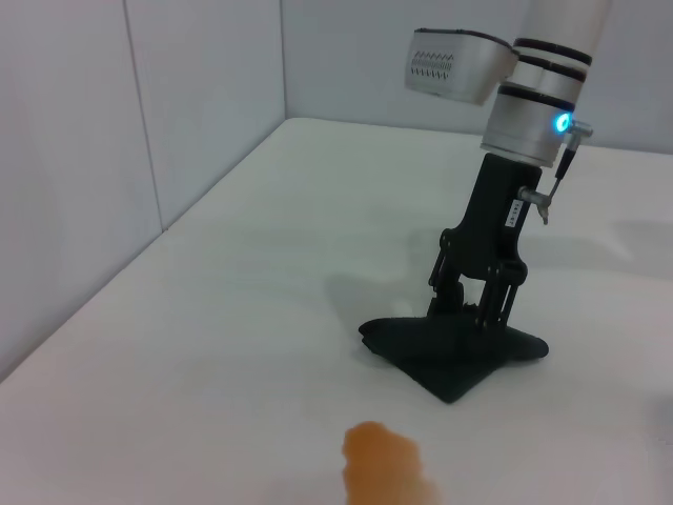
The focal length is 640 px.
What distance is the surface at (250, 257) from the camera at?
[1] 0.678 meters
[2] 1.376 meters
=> 1
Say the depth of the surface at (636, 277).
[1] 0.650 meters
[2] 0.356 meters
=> 1
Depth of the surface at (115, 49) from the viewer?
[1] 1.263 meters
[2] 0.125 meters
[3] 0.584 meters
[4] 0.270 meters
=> 3
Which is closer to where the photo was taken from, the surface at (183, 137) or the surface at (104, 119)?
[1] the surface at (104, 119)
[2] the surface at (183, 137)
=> 1
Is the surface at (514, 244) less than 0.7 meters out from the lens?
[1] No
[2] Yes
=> 2
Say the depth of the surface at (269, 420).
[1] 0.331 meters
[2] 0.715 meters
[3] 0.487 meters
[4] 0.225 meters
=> 3
